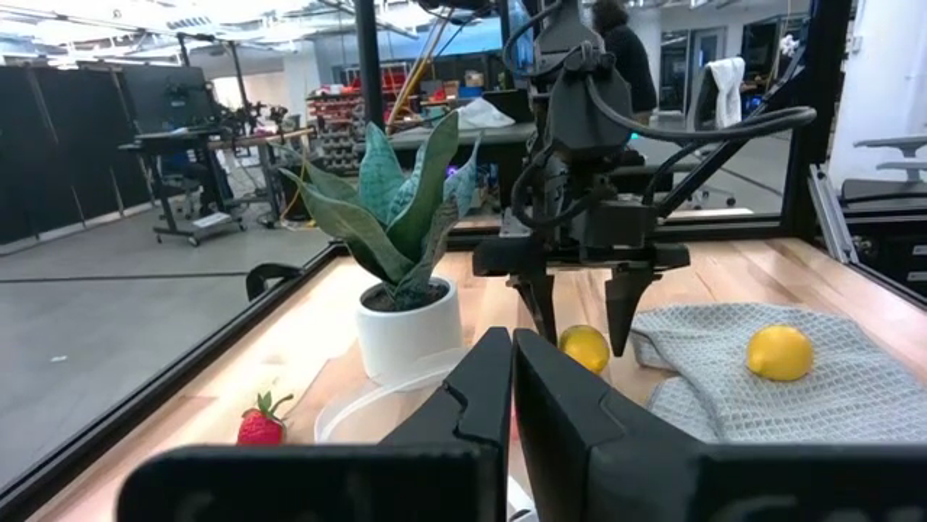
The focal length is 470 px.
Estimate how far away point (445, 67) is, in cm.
395.4
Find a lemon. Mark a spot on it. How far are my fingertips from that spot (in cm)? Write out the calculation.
Where the fingertips would meet: at (510, 348), depth ~ 11.0 cm
Lemon: at (779, 350), depth ~ 35.1 cm
Forward = object depth - fingertip depth = 35.1 - 11.0 = 24.1 cm
Right of the fingertips ~ 22.6 cm
Down from the fingertips ~ 4.4 cm
Straight-line distance = sqrt(forward**2 + right**2 + down**2) = sqrt(24.1**2 + 22.6**2 + 4.4**2) = 33.3 cm
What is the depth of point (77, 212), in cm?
389.0
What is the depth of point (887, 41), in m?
2.776
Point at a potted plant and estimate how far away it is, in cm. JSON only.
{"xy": [391, 216], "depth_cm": 39.7}
